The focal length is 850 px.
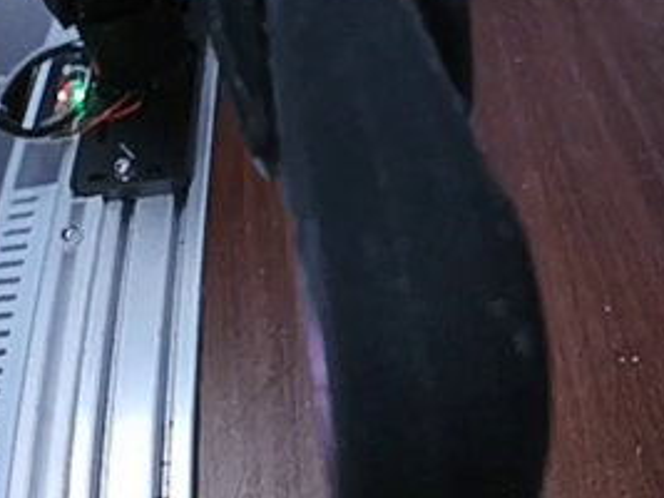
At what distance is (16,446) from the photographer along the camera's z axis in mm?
370

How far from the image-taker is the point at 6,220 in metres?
0.46

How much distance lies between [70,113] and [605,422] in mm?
346

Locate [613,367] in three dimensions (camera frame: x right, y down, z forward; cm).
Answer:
(12.2, 5.3, 35.4)

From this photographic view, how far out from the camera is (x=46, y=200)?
1.508 ft

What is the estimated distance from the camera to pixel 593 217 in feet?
1.32

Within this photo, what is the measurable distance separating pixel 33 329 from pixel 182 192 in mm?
109

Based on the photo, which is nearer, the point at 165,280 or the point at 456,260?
the point at 456,260

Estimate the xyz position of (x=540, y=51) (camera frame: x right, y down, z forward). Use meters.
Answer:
(0.123, -0.117, 0.480)

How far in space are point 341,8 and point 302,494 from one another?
30.3 centimetres

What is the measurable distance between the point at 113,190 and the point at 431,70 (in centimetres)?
41.2

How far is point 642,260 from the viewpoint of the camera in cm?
38.4

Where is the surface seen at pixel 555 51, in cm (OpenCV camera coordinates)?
(13.2, -11.7, 47.8)

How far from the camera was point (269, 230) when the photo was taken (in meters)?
0.43

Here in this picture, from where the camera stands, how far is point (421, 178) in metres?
0.05

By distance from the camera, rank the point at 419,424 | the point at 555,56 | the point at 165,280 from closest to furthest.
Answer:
the point at 419,424 → the point at 165,280 → the point at 555,56

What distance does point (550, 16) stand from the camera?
49.8 cm

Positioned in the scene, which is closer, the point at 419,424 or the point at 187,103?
the point at 419,424

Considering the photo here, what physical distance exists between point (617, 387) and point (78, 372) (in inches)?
9.75

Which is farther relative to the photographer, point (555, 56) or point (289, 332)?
point (555, 56)

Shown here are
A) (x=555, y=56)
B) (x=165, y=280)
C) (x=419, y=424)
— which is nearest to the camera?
(x=419, y=424)

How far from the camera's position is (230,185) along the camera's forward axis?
451 mm
